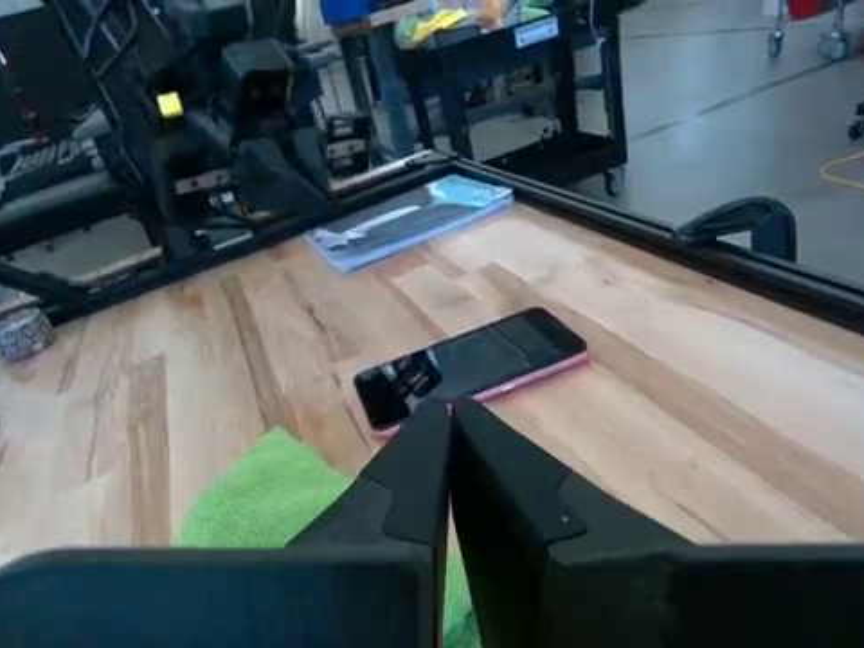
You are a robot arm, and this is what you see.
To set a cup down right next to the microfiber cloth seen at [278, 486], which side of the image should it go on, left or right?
Left
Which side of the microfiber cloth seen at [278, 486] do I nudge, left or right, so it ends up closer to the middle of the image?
Left
